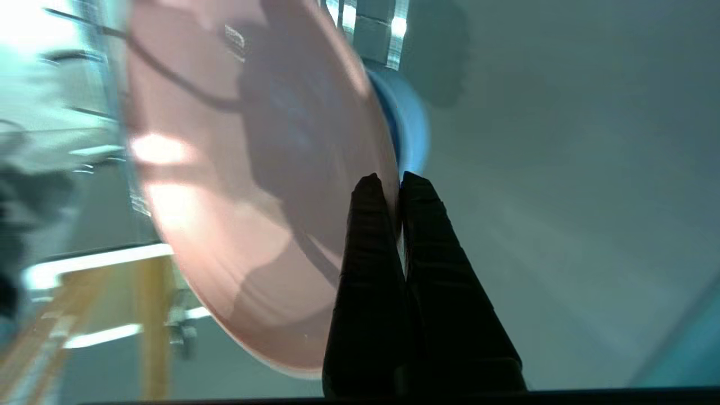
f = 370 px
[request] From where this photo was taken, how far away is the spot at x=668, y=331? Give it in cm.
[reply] 22.0
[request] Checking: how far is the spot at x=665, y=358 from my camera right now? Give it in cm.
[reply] 22.3
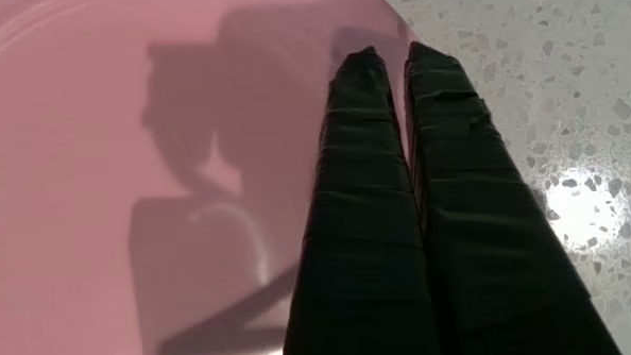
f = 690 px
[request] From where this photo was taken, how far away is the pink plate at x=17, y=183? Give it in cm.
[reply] 19.9
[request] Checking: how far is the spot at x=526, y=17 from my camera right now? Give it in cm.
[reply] 19.5
